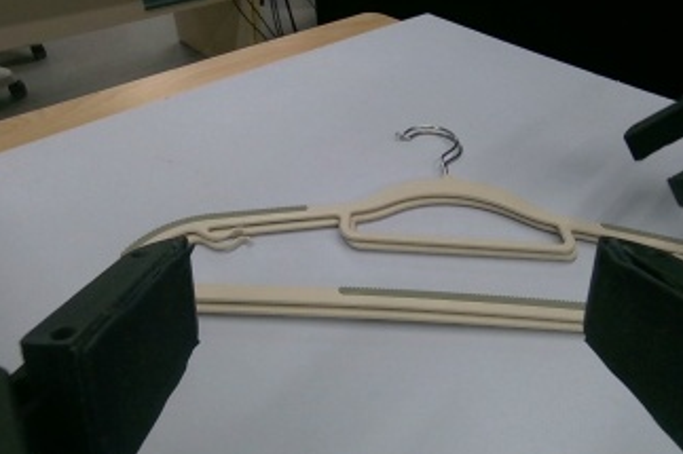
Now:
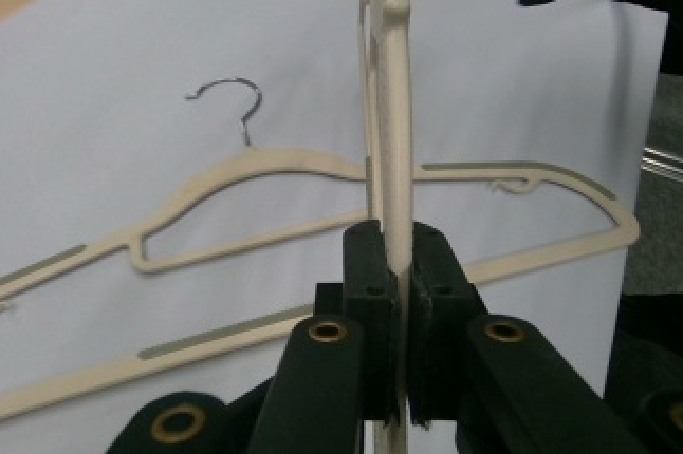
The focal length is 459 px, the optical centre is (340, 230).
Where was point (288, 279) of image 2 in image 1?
[470, 278]
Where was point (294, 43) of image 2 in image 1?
[492, 115]
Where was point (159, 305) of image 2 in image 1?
[359, 265]
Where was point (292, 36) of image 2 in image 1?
[491, 111]
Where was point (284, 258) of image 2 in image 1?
[468, 262]
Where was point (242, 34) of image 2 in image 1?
[448, 101]
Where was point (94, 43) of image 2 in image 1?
[332, 83]
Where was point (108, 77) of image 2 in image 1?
[340, 106]
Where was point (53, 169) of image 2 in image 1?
[290, 155]
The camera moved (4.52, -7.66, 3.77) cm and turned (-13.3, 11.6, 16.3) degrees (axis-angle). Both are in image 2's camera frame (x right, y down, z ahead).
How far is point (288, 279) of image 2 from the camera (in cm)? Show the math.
In image 1: (470, 278)
Lens distortion: small
With the camera's turn undone = (470, 278) rotated by (13.3, -11.6, -16.3) degrees = (368, 148)
Shift in y = 148 - 279 = -131 px
Pixels from centre = 148 - 230 = -82 px
Depth = (focal length × move down - pixels from centre × move ahead) / shift = (459 × (-7.66) - (-82) × 3.77) / (-131) = (-3515.94 - (-309.14)) / (-131) = -3206.8 / (-131) = 24.5 cm
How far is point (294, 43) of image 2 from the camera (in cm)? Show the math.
In image 1: (492, 115)
Lens distortion: small
With the camera's turn undone = (492, 115) rotated by (13.3, -11.6, -16.3) degrees = (349, -28)
Shift in y = -28 - 43 = -71 px
Pixels from centre = -28 - 230 = -258 px
Depth = (focal length × move down - pixels from centre × move ahead) / shift = (459 × (-7.66) - (-258) × 3.77) / (-71) = (-3515.94 - (-972.66)) / (-71) = -2543.28 / (-71) = 35.8 cm
